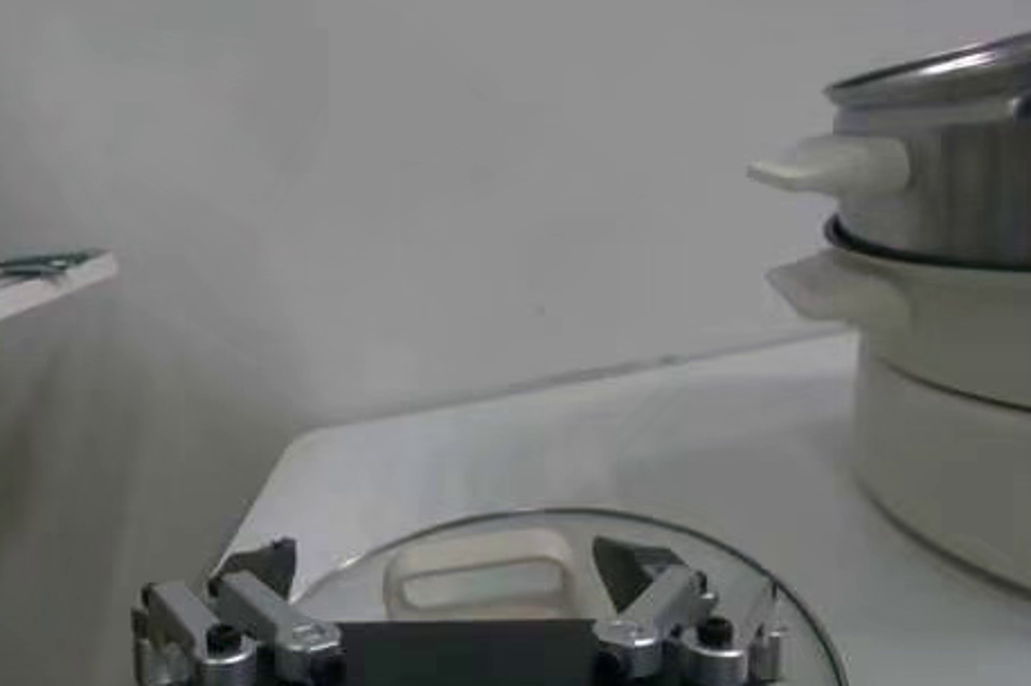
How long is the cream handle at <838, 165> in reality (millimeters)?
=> 70 millimeters
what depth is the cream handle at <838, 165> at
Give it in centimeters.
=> 31.8 centimeters
